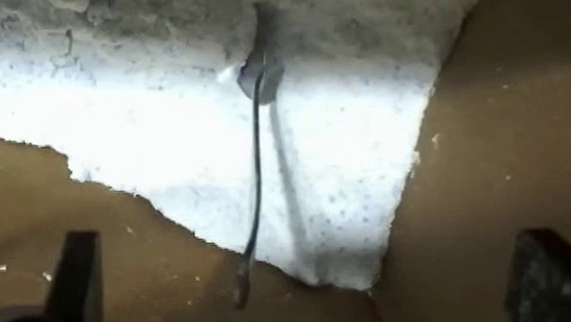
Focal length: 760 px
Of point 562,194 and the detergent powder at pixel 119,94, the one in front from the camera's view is point 562,194.
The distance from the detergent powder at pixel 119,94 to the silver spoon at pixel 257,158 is 2.5 inches.
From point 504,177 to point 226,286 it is 4.2 inches.
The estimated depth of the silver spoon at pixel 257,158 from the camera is 12.0 inches.
